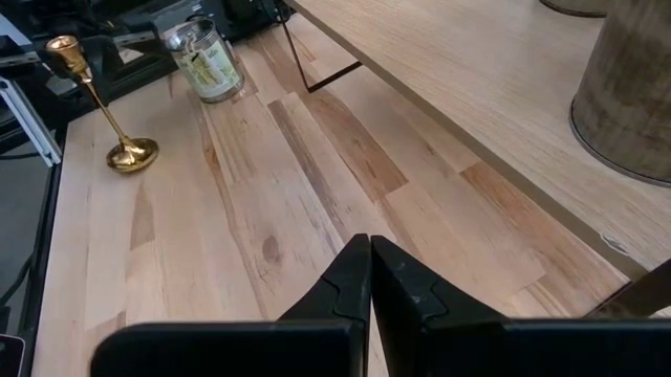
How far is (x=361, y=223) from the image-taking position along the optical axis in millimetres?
331

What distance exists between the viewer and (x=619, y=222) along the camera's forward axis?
0.430 feet

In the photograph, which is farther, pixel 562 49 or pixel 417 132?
pixel 417 132

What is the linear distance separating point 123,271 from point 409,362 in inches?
15.56

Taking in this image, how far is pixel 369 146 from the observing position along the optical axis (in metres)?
0.387

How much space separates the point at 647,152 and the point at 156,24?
1.666ft

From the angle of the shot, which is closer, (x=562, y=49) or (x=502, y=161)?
(x=502, y=161)

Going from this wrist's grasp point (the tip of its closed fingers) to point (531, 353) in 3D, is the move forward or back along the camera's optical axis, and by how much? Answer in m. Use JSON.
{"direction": "back", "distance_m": 0.073}

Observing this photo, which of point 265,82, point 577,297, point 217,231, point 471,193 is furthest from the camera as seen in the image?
point 265,82

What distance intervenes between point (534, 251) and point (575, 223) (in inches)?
6.02

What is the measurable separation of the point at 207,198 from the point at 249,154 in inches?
2.93

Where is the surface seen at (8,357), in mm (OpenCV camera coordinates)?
(-305, 154, 310)

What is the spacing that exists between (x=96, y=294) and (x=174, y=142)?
219 mm

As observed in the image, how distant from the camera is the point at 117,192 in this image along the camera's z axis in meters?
0.448

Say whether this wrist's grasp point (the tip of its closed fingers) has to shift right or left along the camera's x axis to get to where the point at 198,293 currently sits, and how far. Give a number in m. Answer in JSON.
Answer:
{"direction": "left", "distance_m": 0.150}

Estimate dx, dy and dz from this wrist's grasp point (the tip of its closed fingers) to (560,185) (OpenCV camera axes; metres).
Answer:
(0.083, -0.020, 0.036)

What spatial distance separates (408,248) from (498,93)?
161 millimetres

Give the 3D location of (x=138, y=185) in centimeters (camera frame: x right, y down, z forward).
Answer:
(-26.8, -0.4, 44.4)

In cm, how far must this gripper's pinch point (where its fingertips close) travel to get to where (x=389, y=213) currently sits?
22.4

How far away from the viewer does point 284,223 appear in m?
0.353

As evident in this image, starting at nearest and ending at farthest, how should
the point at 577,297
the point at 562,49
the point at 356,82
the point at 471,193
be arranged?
the point at 562,49 < the point at 577,297 < the point at 471,193 < the point at 356,82

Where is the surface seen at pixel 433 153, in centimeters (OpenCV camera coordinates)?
(9.6, -3.8, 35.9)

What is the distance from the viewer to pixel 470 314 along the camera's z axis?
0.058 meters

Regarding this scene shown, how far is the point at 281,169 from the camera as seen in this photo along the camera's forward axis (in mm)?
400

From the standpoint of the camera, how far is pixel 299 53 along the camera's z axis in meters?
0.540

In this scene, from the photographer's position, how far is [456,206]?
316 mm
